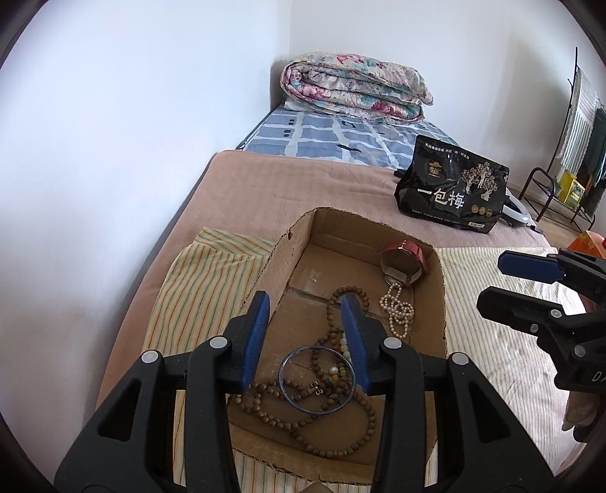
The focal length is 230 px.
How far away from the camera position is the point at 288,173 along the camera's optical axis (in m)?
0.470

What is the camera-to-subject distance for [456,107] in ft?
4.089

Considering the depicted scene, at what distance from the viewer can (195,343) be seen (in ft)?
0.665

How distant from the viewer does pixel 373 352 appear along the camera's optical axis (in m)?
0.074

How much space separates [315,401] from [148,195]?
12.90 inches

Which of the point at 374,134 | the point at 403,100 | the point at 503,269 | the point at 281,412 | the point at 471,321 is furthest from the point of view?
the point at 403,100

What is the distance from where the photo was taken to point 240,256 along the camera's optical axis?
292 millimetres

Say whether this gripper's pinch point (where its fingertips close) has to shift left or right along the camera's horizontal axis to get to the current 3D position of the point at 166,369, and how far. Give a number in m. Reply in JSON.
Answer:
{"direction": "left", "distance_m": 0.050}

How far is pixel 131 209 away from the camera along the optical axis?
24.4 centimetres

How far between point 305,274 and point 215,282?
0.354 ft

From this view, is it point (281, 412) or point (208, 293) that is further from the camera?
point (208, 293)

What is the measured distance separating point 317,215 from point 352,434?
245 millimetres

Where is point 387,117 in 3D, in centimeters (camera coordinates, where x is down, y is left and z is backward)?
(-59.6, -41.1, -98.8)

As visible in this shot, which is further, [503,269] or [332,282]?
[332,282]

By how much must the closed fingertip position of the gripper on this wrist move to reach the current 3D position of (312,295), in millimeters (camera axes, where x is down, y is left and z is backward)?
(29, -10, -126)

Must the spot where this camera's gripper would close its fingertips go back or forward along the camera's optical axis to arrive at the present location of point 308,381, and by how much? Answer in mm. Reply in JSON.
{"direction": "forward", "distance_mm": 57}

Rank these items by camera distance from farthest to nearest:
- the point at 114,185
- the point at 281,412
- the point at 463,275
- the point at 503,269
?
the point at 463,275 → the point at 114,185 → the point at 281,412 → the point at 503,269

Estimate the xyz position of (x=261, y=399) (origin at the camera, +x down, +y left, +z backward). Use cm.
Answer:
(14.0, 3.7, -16.8)

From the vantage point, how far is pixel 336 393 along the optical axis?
174 mm

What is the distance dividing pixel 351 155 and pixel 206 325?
0.549 m

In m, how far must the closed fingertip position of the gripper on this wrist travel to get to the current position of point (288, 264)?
0.130

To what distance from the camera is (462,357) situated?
62mm

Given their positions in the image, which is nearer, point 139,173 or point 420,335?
point 420,335

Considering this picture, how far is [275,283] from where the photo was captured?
0.232 meters

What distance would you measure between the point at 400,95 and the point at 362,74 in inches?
8.43

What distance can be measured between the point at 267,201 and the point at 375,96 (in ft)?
2.970

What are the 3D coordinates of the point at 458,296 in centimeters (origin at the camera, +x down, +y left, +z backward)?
(8.2, -22.1, -27.5)
